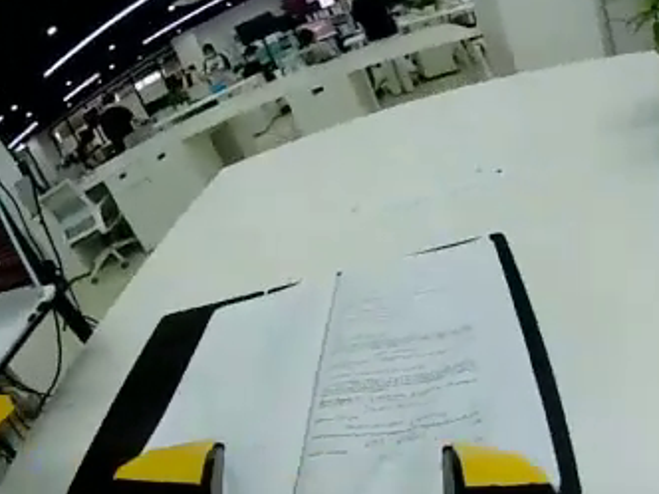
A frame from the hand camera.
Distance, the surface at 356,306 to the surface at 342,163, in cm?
49.5 centimetres.
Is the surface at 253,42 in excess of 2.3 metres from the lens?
Yes.
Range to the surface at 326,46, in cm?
397.7 centimetres.
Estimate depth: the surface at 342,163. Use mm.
867 millimetres.
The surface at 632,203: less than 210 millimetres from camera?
No.
